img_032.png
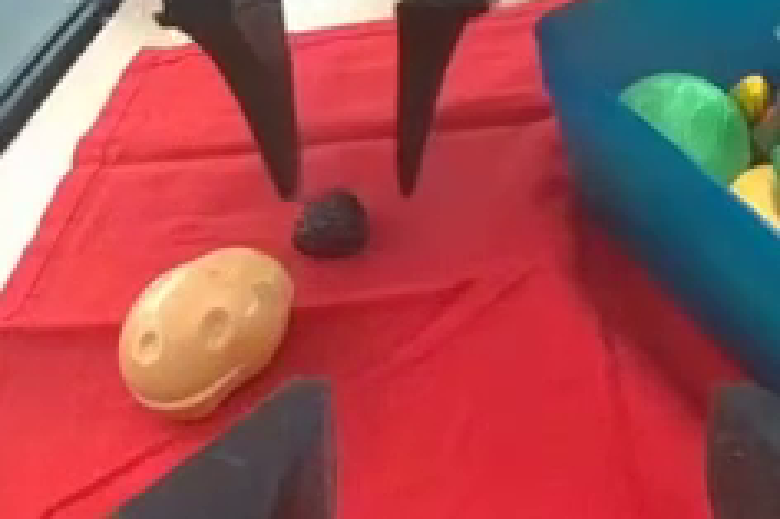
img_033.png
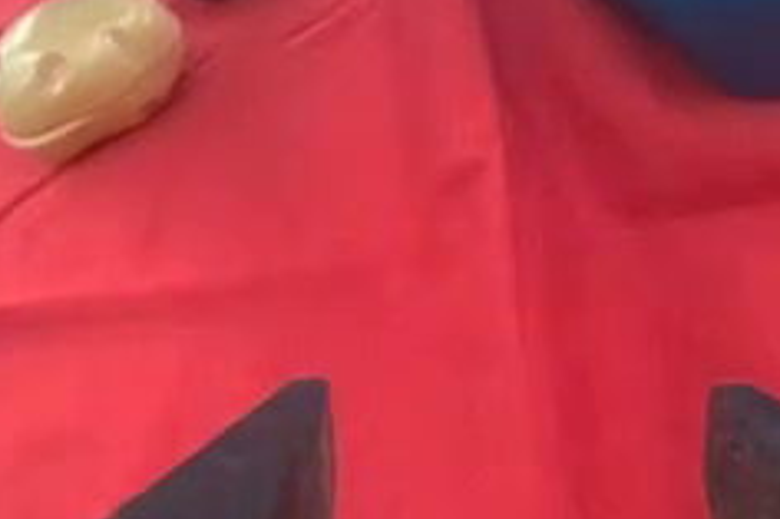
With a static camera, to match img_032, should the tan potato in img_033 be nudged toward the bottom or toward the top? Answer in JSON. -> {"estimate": "toward the bottom"}
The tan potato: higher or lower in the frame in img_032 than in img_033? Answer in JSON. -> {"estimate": "lower"}
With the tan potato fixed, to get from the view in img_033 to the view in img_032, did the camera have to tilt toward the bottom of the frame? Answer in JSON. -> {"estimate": "no"}
